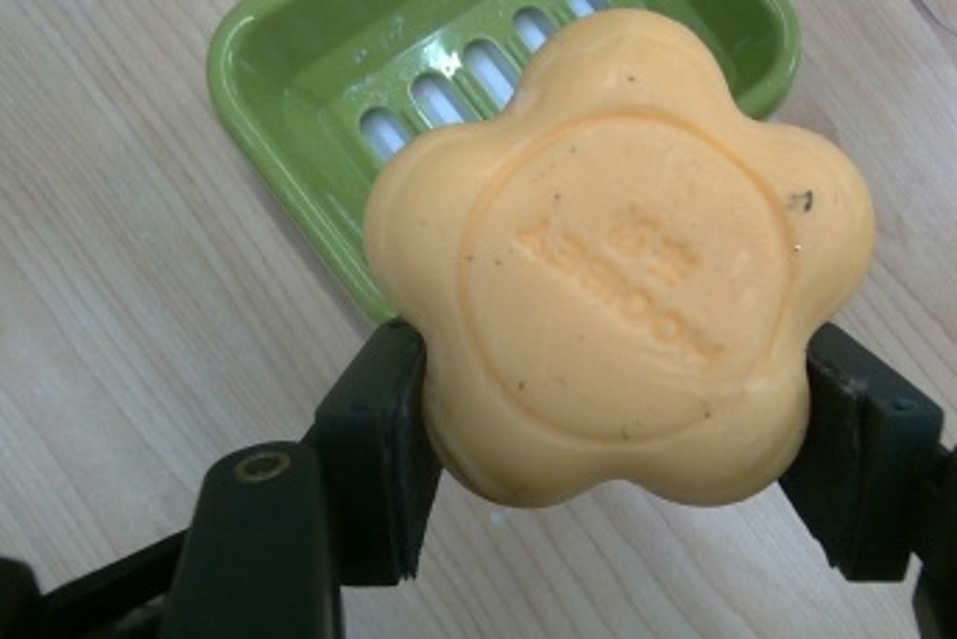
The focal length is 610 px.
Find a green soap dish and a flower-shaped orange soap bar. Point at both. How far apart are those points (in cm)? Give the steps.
Green soap dish: at (341, 76), depth ≈ 15.4 cm
Flower-shaped orange soap bar: at (620, 232), depth ≈ 6.8 cm
Offset in the image plane ≈ 8.4 cm
Depth offset = 15.4 - 6.8 = 8.6 cm
Total distance = √(offset in the image plane² + depth offset²) = √(8.4² + 8.6²) = 12.0 cm
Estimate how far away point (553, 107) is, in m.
0.069
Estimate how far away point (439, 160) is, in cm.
7.1
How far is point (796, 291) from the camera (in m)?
0.073
